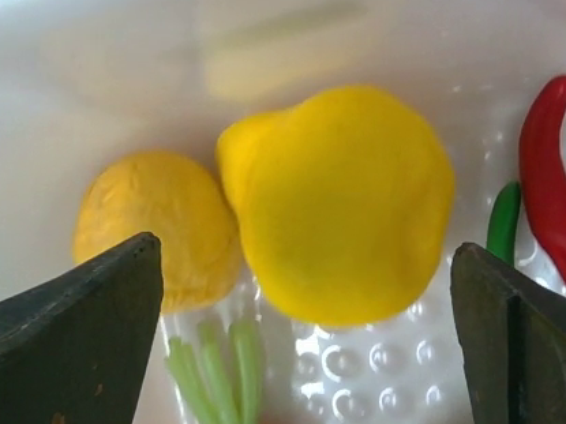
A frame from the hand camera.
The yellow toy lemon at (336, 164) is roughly 6.9 cm across.
